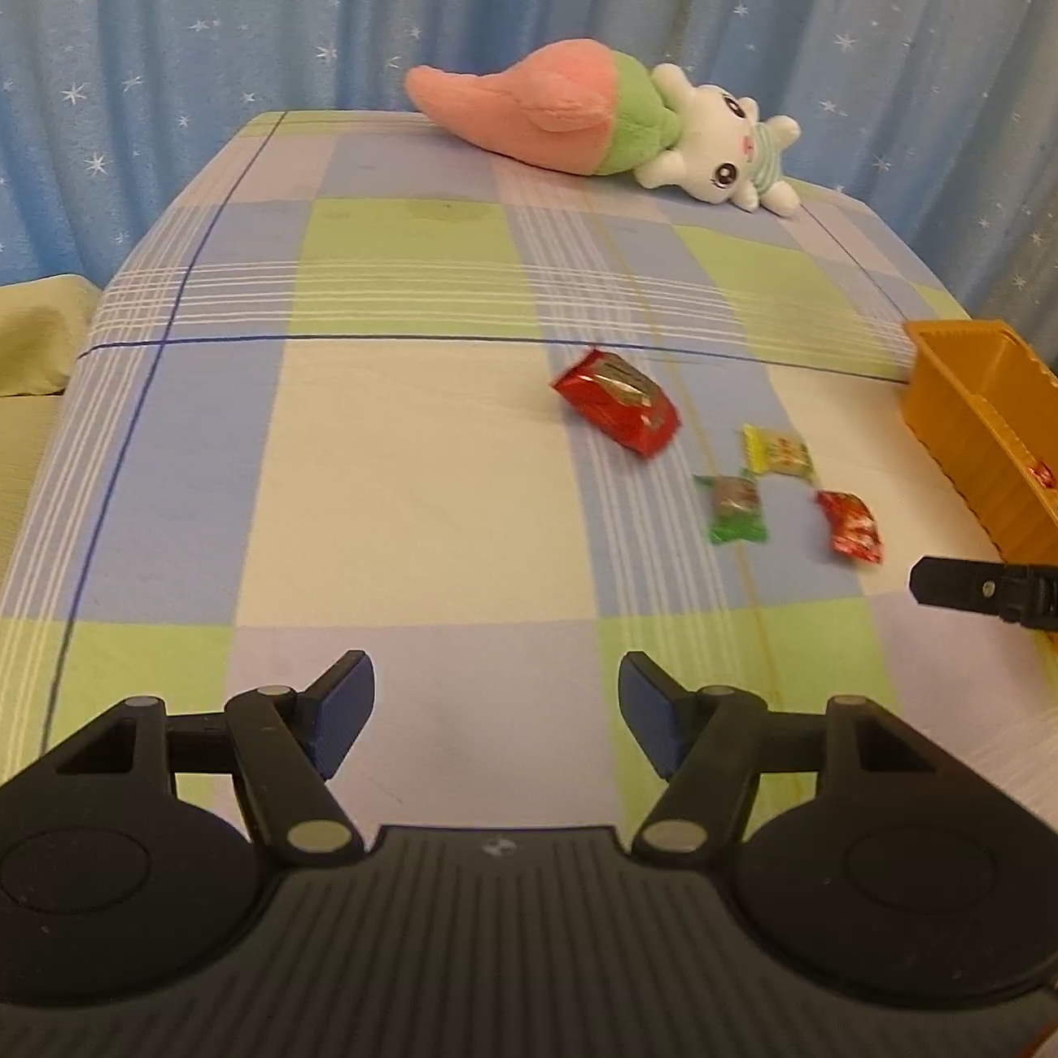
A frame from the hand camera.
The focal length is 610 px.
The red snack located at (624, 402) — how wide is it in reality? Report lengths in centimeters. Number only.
3.4
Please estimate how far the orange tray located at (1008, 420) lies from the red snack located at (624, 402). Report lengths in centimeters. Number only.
40.1
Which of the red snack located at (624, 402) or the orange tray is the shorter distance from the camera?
red snack
